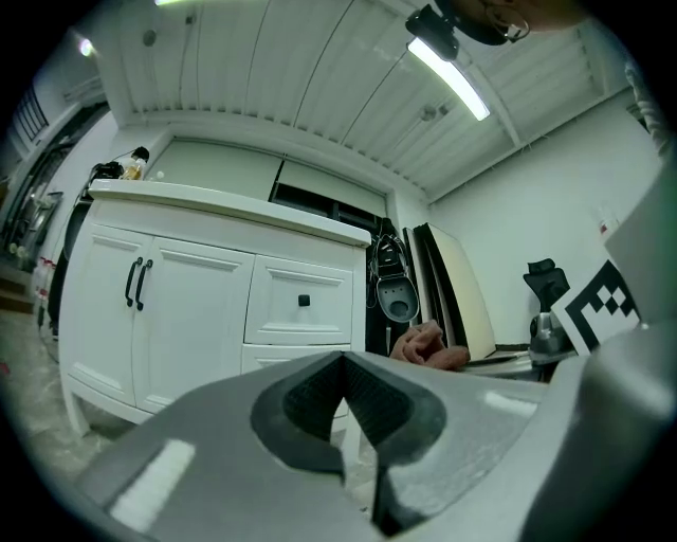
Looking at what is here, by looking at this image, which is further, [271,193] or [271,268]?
[271,193]

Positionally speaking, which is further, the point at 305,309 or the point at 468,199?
the point at 468,199

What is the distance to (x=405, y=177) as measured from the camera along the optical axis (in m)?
2.424

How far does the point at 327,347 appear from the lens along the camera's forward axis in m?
0.413

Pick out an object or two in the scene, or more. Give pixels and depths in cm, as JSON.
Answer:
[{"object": "cloth", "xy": [430, 344], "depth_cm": 12.4}]

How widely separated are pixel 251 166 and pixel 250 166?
0.014 m

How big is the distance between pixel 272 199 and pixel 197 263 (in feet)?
5.579

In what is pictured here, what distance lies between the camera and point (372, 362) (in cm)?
8.8

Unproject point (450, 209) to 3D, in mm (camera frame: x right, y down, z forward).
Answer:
(1944, -1081, 2360)

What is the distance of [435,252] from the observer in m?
1.779

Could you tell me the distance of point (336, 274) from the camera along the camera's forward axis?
477mm

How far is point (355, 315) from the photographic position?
47.7 centimetres

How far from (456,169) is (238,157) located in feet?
10.760

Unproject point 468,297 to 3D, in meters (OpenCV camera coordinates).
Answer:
(1.547, 0.328, 1.593)

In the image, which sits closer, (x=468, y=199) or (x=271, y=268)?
(x=271, y=268)

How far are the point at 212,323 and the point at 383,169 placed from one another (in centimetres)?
286.4

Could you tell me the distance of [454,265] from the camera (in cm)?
175.1

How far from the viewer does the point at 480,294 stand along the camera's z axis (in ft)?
5.873
